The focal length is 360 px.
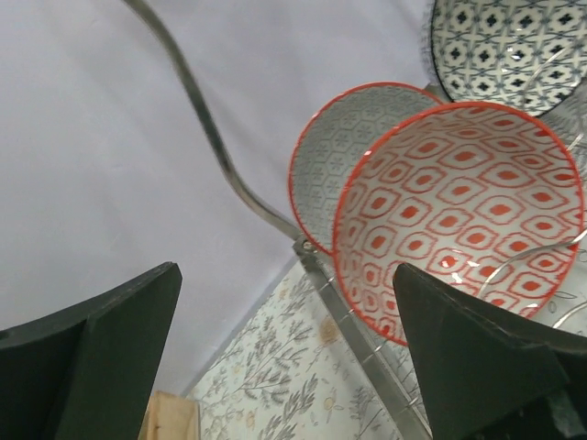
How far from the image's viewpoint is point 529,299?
0.18 metres

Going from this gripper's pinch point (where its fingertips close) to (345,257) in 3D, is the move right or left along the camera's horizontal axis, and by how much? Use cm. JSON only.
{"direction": "right", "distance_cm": 2.8}

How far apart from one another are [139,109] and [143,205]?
0.10m

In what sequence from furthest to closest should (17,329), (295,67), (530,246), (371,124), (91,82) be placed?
(295,67)
(91,82)
(371,124)
(530,246)
(17,329)

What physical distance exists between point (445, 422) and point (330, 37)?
14.76 inches

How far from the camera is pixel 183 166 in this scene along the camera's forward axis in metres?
0.37

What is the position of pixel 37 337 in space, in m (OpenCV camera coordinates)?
(-0.052, 0.023, 0.071)

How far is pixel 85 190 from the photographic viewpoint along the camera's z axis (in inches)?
13.84

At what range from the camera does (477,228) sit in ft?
0.62

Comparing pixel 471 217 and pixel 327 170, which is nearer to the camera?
pixel 471 217

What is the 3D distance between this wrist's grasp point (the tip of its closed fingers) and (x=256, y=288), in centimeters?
31.1

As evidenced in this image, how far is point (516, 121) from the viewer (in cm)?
15.4

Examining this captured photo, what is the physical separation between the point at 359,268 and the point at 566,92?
0.18 meters

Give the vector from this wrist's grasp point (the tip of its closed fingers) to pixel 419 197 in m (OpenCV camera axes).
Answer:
(0.069, -0.033, 0.038)

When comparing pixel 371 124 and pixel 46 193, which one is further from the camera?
pixel 46 193

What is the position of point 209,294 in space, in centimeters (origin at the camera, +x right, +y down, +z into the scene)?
(-10.5, 8.5, 43.6)

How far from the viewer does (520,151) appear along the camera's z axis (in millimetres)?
165

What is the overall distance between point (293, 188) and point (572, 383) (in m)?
0.18

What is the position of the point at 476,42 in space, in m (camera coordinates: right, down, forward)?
(0.129, -0.131, 0.252)

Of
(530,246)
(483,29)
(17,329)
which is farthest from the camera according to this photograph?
(483,29)

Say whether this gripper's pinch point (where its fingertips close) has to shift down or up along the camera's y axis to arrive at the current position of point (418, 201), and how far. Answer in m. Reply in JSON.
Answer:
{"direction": "up", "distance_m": 0.031}

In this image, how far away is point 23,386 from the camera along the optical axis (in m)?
0.06

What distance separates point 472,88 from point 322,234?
154 mm

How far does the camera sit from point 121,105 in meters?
0.34

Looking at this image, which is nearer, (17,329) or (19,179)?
(17,329)

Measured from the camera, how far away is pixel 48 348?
69mm

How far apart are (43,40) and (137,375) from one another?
325mm
